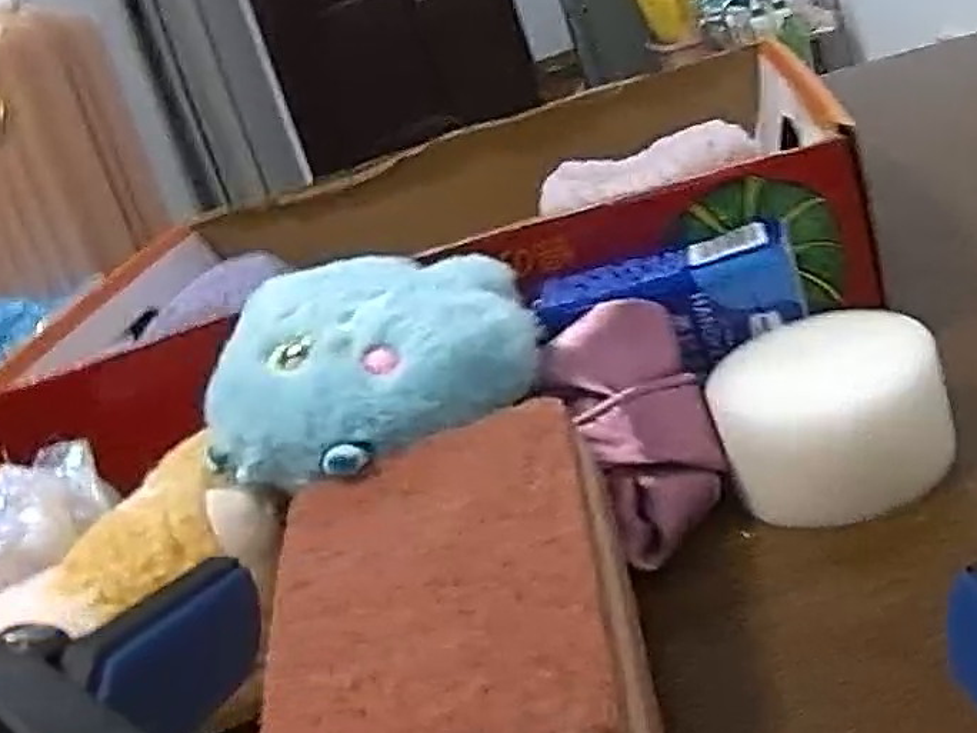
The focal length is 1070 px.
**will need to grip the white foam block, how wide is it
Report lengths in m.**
0.056 meters

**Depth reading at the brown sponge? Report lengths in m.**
0.191 meters

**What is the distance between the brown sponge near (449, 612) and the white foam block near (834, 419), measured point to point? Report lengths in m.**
0.100 meters

